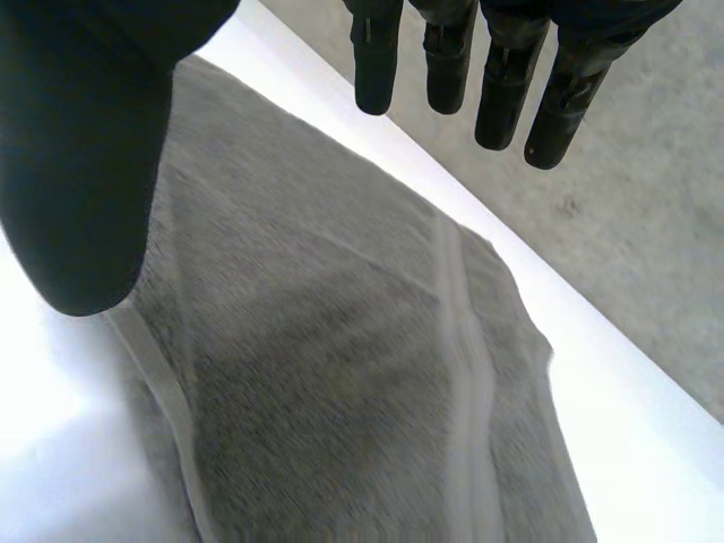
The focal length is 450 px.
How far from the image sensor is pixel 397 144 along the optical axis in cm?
66.1

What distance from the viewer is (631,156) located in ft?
1.749

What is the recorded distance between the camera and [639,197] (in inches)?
21.03

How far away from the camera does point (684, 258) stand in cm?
51.6

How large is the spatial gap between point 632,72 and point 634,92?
0.073 ft

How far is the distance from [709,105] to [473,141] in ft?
0.895

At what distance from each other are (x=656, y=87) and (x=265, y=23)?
613mm

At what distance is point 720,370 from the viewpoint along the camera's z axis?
0.511 metres

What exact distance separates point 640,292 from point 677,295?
37 millimetres

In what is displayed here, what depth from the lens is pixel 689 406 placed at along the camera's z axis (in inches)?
19.99

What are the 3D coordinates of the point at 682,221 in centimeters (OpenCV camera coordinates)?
(37.7, -5.4, 51.2)

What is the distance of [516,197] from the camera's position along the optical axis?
0.622m

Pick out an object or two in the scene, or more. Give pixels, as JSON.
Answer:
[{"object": "pale woven band", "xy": [464, 362]}]

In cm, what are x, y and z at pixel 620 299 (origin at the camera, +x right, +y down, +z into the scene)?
(33.3, 4.0, 56.2)

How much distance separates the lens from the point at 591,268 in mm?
578
